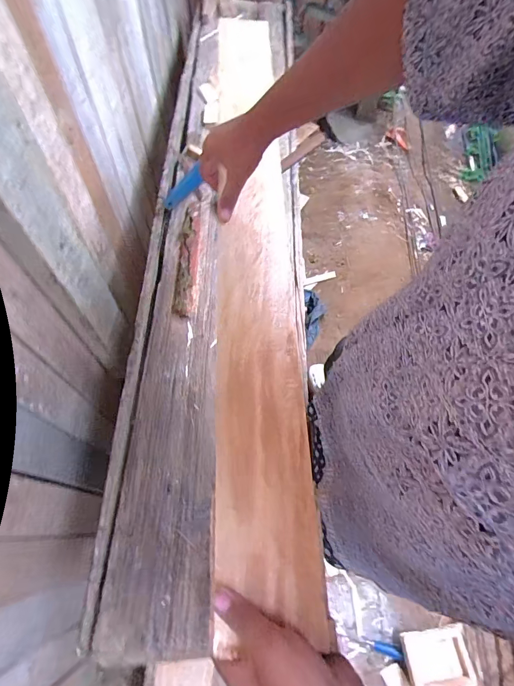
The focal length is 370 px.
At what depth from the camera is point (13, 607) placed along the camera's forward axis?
2.004 feet

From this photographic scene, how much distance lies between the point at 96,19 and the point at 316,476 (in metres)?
1.033

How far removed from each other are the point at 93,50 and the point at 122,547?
3.220 feet

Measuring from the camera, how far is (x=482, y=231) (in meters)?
0.212

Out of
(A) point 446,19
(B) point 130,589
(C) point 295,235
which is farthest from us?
(C) point 295,235

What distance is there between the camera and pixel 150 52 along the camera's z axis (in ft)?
3.800

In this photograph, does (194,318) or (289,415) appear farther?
(194,318)

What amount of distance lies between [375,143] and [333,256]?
3.118 ft

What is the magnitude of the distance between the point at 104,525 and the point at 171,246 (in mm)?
558

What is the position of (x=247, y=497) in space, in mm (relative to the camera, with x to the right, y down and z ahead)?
(-9, 151, 362)

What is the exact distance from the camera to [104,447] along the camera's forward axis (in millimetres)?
854

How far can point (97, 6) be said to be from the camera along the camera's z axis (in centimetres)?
80.7

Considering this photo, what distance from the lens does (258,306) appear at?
45.8cm

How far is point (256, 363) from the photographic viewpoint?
0.425 meters

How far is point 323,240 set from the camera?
1.603m

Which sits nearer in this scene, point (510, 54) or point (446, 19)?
point (510, 54)

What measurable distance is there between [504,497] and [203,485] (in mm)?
499

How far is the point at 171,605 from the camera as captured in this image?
531mm

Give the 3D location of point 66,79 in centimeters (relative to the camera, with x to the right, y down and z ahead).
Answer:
(-35.3, -48.7, 68.5)

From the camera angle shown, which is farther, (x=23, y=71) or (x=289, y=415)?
(x=23, y=71)

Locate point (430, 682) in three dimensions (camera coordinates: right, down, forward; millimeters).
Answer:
(452, 883, 964)

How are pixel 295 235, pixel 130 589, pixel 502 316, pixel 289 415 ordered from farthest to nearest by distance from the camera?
pixel 295 235 > pixel 130 589 > pixel 289 415 > pixel 502 316

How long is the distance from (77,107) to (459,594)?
944 millimetres
